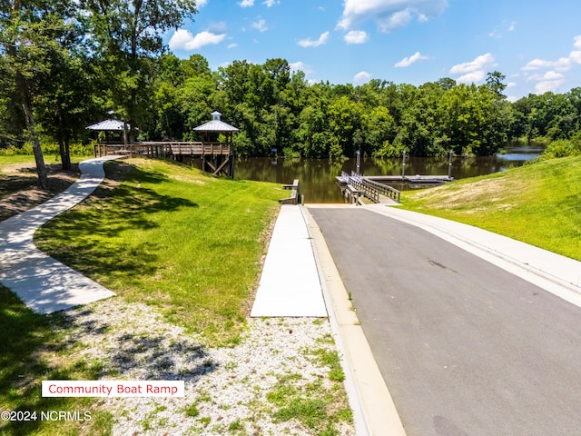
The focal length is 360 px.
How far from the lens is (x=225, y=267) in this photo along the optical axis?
9.50 meters

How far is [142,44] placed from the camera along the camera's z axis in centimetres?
2695

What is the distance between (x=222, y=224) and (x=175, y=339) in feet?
26.7

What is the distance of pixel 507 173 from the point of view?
999 inches

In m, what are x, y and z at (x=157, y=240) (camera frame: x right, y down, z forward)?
(-4.13, 0.69, 11.11)

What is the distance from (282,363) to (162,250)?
6.11 meters

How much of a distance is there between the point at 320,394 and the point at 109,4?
27.1 metres

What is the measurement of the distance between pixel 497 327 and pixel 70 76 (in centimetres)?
1735

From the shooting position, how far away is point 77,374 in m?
4.90

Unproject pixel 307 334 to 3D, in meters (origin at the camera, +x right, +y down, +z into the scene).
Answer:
(0.30, 2.11, 6.46)

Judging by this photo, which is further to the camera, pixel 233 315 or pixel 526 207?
pixel 526 207

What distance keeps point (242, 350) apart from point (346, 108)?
77620 millimetres

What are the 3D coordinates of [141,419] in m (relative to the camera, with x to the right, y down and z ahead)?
(-1.80, 2.42, 4.30)

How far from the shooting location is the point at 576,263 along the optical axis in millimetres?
10289

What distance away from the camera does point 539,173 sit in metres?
21.6

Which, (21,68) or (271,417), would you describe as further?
(21,68)

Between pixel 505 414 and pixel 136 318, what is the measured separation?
19.7 ft

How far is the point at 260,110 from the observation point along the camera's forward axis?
75312 mm

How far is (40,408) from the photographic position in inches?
169

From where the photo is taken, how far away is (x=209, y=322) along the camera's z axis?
6715 mm

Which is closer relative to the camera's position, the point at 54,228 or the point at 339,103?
the point at 54,228

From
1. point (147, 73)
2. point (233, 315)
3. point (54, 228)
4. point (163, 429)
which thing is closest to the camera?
point (163, 429)

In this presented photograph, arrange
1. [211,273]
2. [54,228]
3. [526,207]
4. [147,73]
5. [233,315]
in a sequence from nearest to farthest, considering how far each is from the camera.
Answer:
[233,315]
[211,273]
[54,228]
[526,207]
[147,73]
